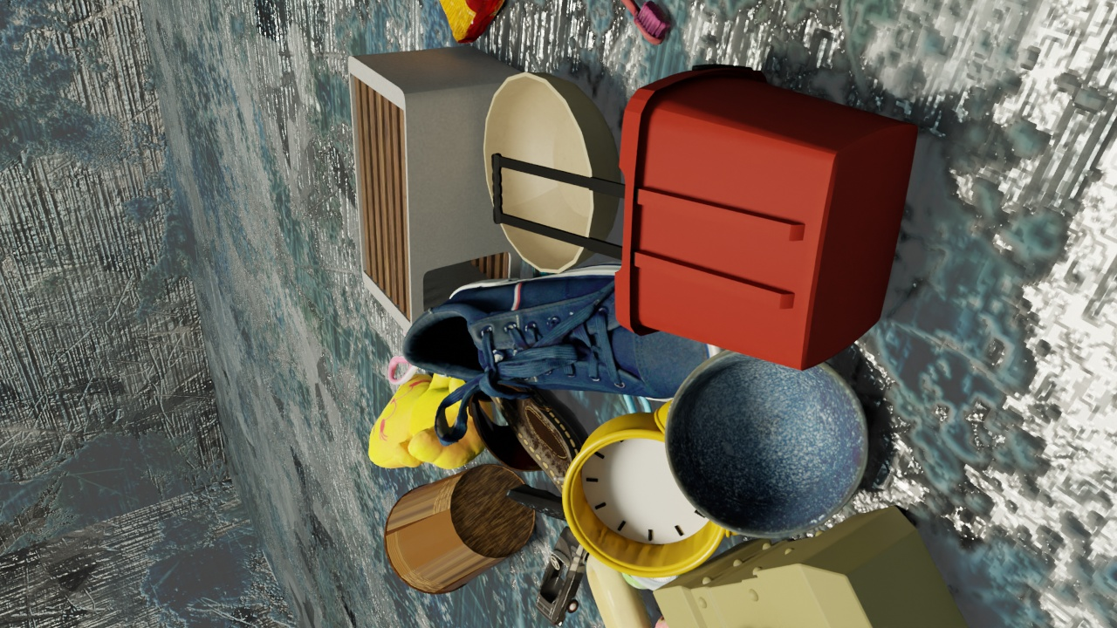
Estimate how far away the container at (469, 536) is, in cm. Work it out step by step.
Edge pixels: (389, 563), (532, 509)
True span parallel to the image plane ≈ 17.4 cm
Span in pixels = √((532 - 389)² + (563 - 509)²) = 153 px
Focal length ≈ 800 px
Depth = focal length × true span / span in pixels = 800 × 17.4 / 153 = 91.0 cm
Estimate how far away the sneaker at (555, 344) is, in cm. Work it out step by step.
Edge pixels: (437, 407), (706, 350)
True span parallel to the image plane ≈ 21.1 cm
Span in pixels = √((706 - 437)² + (407 - 350)²) = 275 px
Depth = focal length × true span / span in pixels = 800 × 21.1 / 275 = 61.4 cm
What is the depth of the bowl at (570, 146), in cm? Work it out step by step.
Edge pixels: (531, 72), (557, 273)
True span parallel to the image plane ≈ 15.8 cm
Span in pixels = √((557 - 531)² + (273 - 72)²) = 203 px
Depth = focal length × true span / span in pixels = 800 × 15.8 / 203 = 62.3 cm
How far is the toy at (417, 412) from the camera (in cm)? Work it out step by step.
Edge pixels: (368, 446), (485, 446)
True span parallel to the image plane ≈ 13.9 cm
Span in pixels = 485 - 368 = 117 px
Depth = focal length × true span / span in pixels = 800 × 13.9 / 117 = 95.0 cm
